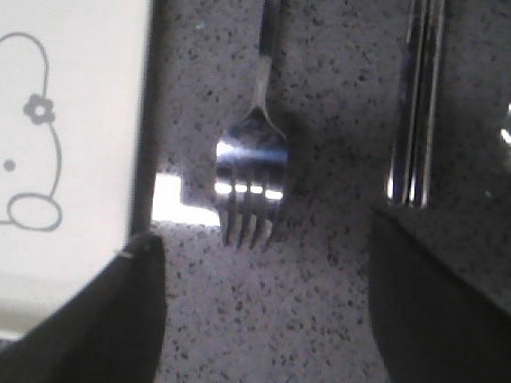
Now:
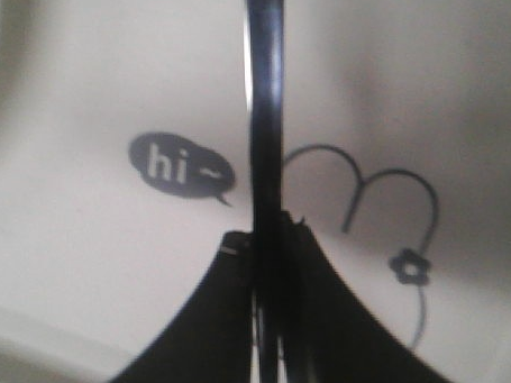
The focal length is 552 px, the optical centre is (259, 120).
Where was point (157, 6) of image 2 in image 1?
out of view
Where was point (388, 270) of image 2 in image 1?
[27, 117]
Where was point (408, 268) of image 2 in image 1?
[41, 112]
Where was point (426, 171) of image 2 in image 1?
[31, 30]
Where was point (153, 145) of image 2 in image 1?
out of view
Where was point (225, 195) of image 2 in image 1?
out of view
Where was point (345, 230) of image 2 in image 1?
out of view
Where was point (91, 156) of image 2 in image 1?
out of view
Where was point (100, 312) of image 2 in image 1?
out of view
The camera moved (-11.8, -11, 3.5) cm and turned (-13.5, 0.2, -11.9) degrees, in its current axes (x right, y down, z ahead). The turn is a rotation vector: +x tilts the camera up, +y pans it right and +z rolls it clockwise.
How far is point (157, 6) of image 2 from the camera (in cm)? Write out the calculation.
Same point in image 1: out of view, so can't triangulate
Depth ≈ 15.1 cm
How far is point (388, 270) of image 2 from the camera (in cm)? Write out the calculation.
Same point in image 1: (27, 117)
Lens distortion: small
Corrected for the turn = (27, 117) rotated by (13.5, -0.2, 11.9) degrees = (35, -66)
Shift in x = 35 - 388 = -353 px
Pixels from centre = 35 - 259 = -224 px
Depth = (focal length · move right - pixels from centre · move ahead) / shift = (552 · (-11.8) - (-224) · 3.5) / (-353) = (-6513.6 - (-784)) / (-353) = -5729.6 / (-353) = 16.2 cm
